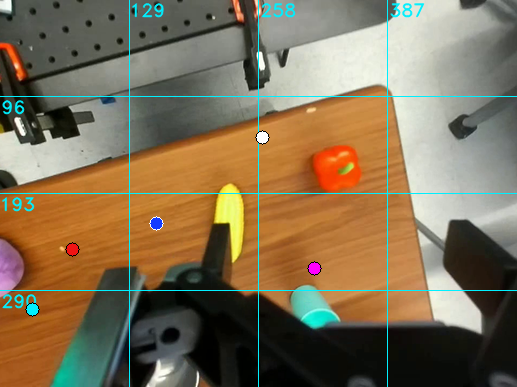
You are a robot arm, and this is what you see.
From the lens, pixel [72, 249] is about forty-five centimetres away.
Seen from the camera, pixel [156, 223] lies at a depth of forty-five centimetres.
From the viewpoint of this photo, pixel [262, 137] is forty-four centimetres away.
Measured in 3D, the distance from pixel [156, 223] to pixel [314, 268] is twenty centimetres.
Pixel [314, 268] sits forty-eight centimetres from the camera.
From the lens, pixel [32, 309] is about forty-six centimetres away.
